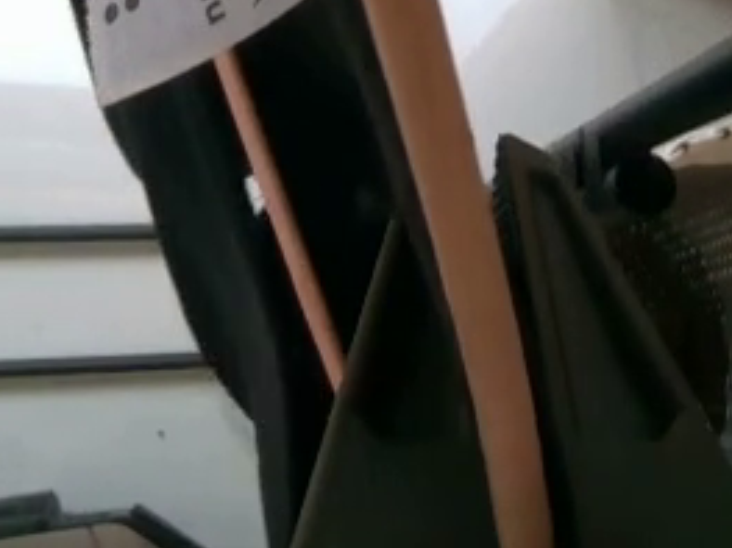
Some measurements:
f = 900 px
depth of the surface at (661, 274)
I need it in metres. It's 1.287 metres away.
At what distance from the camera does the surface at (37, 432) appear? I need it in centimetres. Looks like 127.1 centimetres.
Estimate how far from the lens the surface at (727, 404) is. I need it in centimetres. 121.1 centimetres from the camera.
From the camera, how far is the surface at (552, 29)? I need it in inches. Roughly 53.8 inches from the viewpoint.
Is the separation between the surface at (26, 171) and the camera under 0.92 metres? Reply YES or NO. NO
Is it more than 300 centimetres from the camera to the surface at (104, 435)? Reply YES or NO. NO
